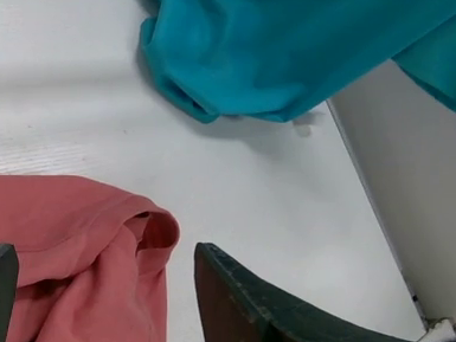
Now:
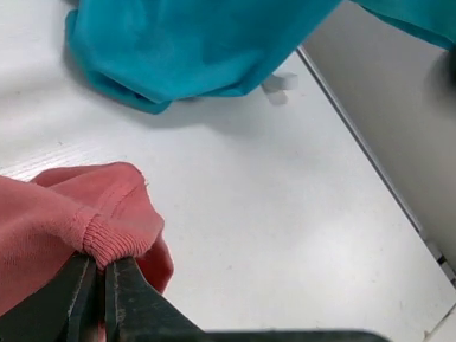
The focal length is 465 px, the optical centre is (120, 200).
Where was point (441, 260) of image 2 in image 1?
[414, 298]
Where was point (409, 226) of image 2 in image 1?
[393, 263]
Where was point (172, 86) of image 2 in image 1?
[225, 102]
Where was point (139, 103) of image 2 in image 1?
[193, 111]
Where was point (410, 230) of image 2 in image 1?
[394, 267]
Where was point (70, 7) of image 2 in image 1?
[147, 15]
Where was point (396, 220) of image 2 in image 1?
[384, 256]
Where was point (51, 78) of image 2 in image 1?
[124, 74]
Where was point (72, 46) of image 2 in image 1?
[148, 50]
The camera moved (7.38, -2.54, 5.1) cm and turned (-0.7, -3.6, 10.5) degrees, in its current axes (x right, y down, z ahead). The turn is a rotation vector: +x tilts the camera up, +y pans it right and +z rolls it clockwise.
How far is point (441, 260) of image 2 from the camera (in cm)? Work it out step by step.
Same point in image 1: (414, 298)
Lens distortion: small
With the camera's turn undone = (414, 298) rotated by (0.7, 3.6, -10.5) degrees = (469, 236)
Shift in x = 469 - 441 = 28 px
Pixels from centre = 469 - 120 = 349 px
Depth = (focal length * move right - pixels from centre * move ahead) / shift = (465 * 7.38 - 349 * 5.1) / 28 = (3431.7 - 1779.9) / 28 = 1651.8 / 28 = 59.0 cm
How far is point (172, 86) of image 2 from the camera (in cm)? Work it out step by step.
Same point in image 1: (225, 102)
Lens distortion: small
With the camera's turn undone = (225, 102) rotated by (0.7, 3.6, -10.5) degrees = (236, 74)
Shift in x = 236 - 172 = 64 px
Pixels from centre = 236 - 120 = 116 px
Depth = (focal length * move right - pixels from centre * move ahead) / shift = (465 * 7.38 - 116 * 5.1) / 64 = (3431.7 - 591.6) / 64 = 2840.1 / 64 = 44.4 cm
